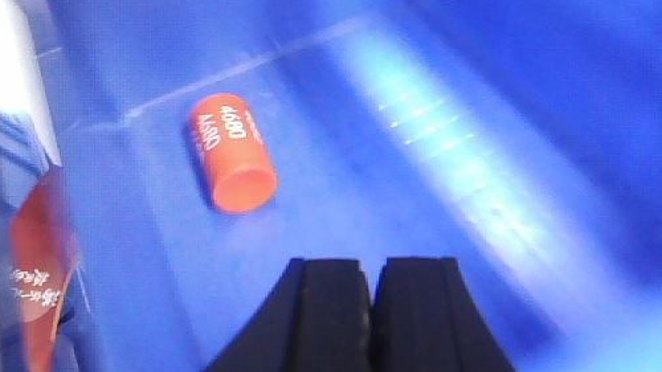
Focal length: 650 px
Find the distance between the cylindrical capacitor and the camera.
46 centimetres
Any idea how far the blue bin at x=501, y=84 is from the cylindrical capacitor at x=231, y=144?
21 centimetres
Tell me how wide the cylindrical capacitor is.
4 centimetres
